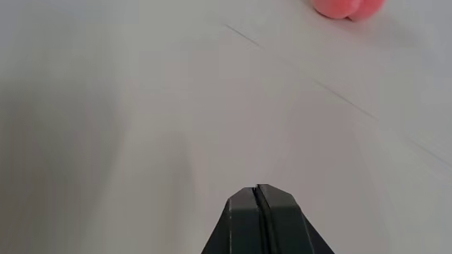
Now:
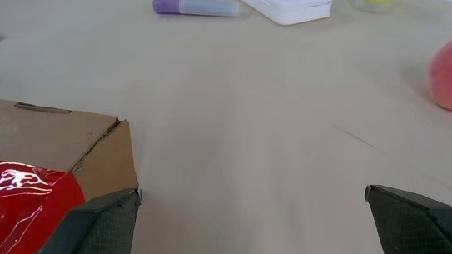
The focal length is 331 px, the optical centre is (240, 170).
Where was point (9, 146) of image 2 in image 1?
out of view
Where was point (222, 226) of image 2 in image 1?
[81, 119]
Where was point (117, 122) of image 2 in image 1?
out of view
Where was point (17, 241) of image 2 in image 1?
out of view
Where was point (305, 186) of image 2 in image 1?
[182, 77]
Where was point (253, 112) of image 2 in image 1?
out of view
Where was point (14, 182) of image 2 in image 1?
out of view
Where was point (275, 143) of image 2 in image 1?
[147, 31]
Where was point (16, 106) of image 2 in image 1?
out of view
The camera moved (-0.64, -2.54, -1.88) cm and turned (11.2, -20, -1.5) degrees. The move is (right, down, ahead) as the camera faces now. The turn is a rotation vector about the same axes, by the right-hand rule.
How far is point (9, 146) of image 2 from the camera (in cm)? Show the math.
Same point in image 1: out of view, so can't triangulate
Depth ≈ 15.5 cm
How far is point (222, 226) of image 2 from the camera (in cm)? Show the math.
Same point in image 1: (81, 119)
Lens distortion: small
With the camera's turn undone = (81, 119) rotated by (-11.2, 20, 1.5) degrees = (209, 184)
Disparity in y = 184 - 226 = -42 px
Pixels from centre = 184 - 170 = 14 px
Depth = (focal length × move down - pixels from centre × move ahead) / disparity = (331 × (-2.54) - 14 × (-1.88)) / (-42) = (-840.74 - (-26.32)) / (-42) = -814.42 / (-42) = 19.4 cm
